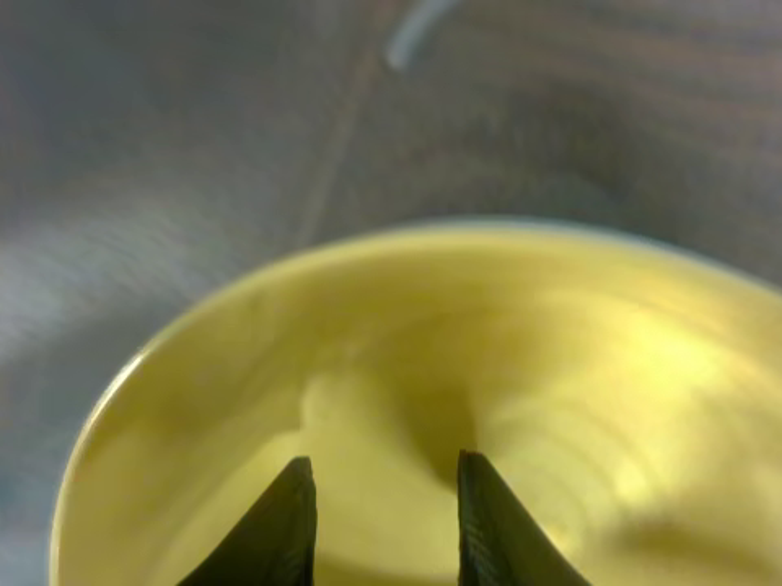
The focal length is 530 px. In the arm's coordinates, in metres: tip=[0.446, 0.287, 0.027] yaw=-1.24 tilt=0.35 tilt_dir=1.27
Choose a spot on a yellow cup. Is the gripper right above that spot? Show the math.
Yellow cup: pixel (673, 404)
Going straight down, the gripper lands at: (397, 435)
Error right in the picture ≈ 0.051 m
Error up in the picture ≈ 0.014 m
Picture right, in the arm's axes = (cos(yaw), sin(yaw)) = (cos(-1.24), sin(-1.24)) = (0.325, -0.946)
Picture up, in the arm's axes = (-sin(yaw), cos(yaw)) = (0.946, 0.325)
Move = error right × picture right + error up × picture up = 0.051 × (0.325, -0.946) + 0.014 × (0.946, 0.325) = (0.030, -0.044) m
New position = tip + move = (0.446, 0.287) + (0.030, -0.044) = (0.476, 0.243) m
Length of the move = √(0.030² + (-0.044)²) = 0.053 m
Lined up (within 0.02 m)? 0.053 ≥ 0.02, so no
